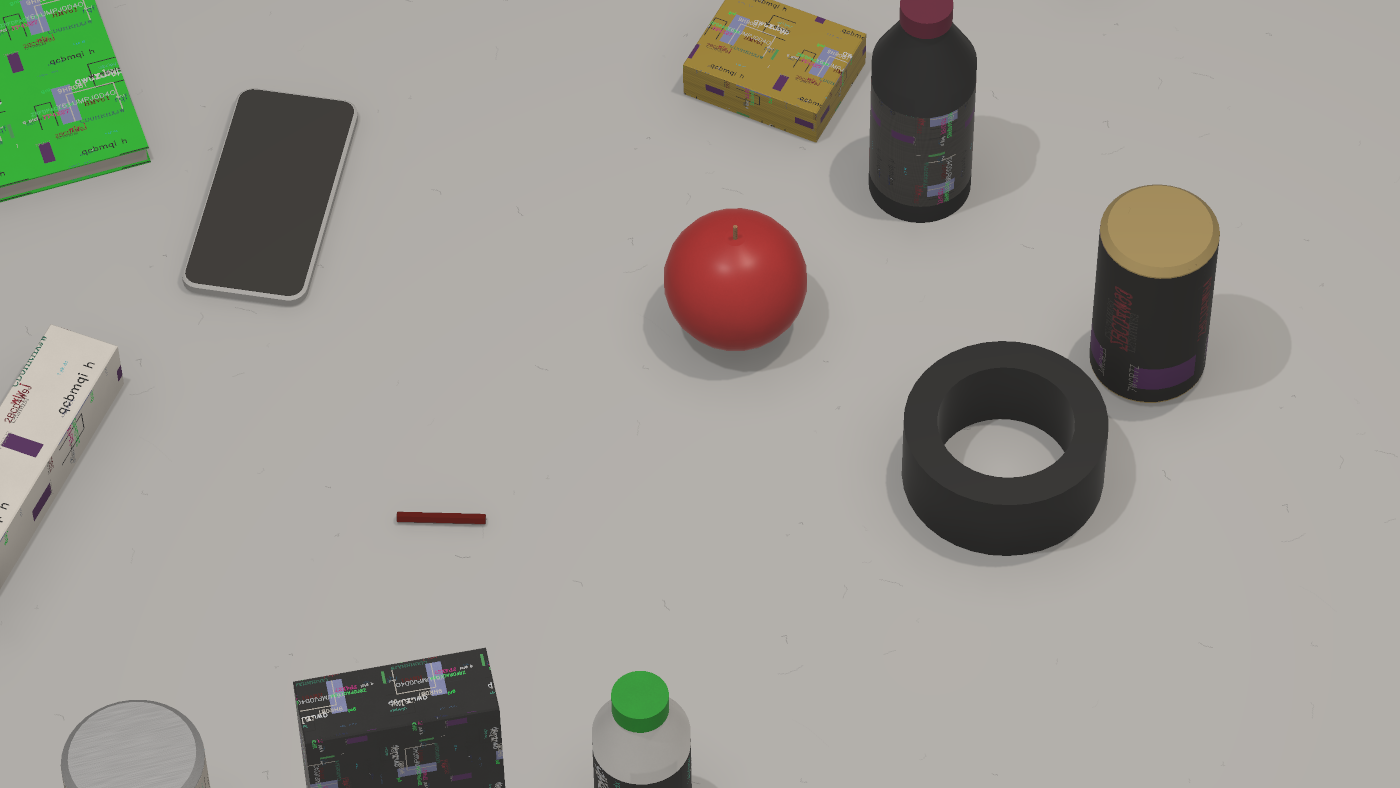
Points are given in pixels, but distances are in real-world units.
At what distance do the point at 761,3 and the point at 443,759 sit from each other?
0.635 metres

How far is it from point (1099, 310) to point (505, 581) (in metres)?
0.364

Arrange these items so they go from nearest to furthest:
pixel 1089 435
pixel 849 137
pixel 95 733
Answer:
1. pixel 95 733
2. pixel 1089 435
3. pixel 849 137

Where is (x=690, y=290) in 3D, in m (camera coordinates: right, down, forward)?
(-0.005, -0.058, 2.887)

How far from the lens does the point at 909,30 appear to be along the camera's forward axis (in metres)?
2.882

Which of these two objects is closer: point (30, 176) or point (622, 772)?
point (622, 772)

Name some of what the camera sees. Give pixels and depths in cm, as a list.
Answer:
- box (775, 65): 302.6 cm
- can (1153, 293): 282.5 cm

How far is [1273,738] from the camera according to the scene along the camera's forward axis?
2772mm

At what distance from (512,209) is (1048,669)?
442mm

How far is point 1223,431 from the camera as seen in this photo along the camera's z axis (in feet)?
9.502

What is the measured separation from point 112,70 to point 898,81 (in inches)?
19.02

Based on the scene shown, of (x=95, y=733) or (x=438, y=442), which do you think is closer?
(x=95, y=733)

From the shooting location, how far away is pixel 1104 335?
287.9 centimetres

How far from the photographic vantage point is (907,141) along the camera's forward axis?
9.622 feet

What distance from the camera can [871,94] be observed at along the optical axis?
293.7 cm

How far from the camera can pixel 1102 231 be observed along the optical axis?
2831 mm

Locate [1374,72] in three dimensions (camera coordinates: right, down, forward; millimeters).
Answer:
(401, -191, 3056)

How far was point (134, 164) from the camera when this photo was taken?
302.0cm
